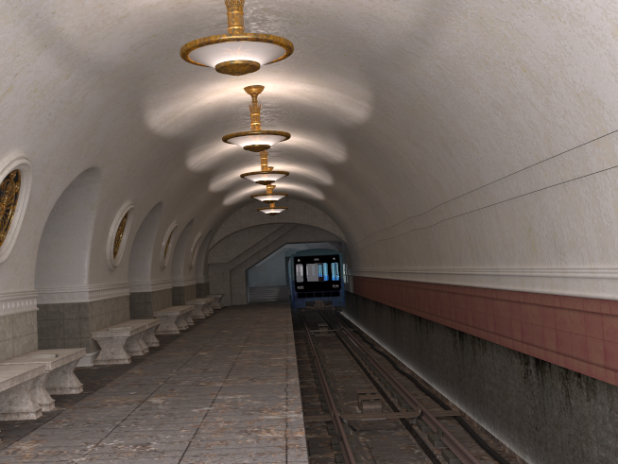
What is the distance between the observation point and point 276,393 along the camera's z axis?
9055 millimetres

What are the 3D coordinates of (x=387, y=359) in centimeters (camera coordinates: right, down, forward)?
(191, 311, 2071)

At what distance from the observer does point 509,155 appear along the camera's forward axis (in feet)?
27.9

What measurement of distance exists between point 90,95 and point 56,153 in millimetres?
843

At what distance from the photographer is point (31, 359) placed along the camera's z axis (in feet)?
28.6

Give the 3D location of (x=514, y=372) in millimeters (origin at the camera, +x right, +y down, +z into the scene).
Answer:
(2423, 1664, 10162)

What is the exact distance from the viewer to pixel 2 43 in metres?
6.54

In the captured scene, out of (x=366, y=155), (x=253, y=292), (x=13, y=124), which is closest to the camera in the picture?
(x=13, y=124)

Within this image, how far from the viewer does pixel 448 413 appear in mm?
12764

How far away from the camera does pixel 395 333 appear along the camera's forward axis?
21135 mm

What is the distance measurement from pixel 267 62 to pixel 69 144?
3333mm

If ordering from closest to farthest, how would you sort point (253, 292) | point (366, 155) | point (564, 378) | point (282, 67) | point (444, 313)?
point (564, 378) < point (282, 67) < point (444, 313) < point (366, 155) < point (253, 292)

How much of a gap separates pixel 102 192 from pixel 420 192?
5057 millimetres

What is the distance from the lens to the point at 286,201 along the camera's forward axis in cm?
3142

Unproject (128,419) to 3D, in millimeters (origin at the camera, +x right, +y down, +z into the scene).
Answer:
(-1695, 1753, 7791)

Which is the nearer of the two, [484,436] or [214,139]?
[484,436]

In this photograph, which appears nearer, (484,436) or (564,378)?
(564,378)

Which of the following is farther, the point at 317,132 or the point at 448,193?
the point at 317,132

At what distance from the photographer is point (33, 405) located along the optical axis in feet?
26.3

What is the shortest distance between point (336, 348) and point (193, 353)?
40.4 ft

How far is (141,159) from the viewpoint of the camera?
43.5 feet

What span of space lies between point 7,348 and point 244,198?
19966 mm

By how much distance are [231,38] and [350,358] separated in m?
16.7
